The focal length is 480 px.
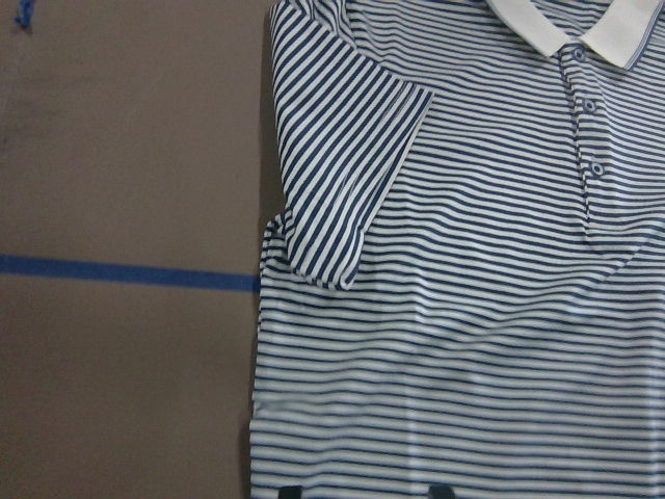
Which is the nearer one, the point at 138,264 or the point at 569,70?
the point at 138,264

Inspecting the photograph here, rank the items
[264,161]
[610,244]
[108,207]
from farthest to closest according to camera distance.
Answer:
1. [610,244]
2. [264,161]
3. [108,207]

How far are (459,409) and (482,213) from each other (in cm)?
12.2

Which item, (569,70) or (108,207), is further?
(569,70)

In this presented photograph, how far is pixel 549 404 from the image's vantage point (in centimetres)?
28.0

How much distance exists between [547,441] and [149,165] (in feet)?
0.90

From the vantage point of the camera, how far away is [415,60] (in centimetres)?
34.4

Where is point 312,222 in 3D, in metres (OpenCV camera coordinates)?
(-0.011, -0.016, 0.264)

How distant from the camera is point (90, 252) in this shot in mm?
256

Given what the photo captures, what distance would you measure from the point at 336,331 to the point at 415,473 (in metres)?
0.08

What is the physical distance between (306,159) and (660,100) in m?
0.31

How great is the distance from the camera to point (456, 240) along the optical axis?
0.985 ft

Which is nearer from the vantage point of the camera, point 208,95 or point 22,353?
point 22,353

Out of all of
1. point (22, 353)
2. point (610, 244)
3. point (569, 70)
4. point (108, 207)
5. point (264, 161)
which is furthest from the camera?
point (569, 70)

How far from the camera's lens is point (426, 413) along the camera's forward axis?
0.868 ft

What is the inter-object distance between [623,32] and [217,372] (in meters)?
0.41

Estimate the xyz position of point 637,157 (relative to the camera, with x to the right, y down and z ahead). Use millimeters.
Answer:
(227, -71, 359)

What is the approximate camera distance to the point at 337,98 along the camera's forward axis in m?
0.31

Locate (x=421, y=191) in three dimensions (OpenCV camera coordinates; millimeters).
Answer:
(56, -38, 306)

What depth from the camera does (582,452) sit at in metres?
0.28

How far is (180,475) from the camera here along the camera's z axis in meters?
0.23

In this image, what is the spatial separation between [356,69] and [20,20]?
0.681ft

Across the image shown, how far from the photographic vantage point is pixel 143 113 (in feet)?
0.94
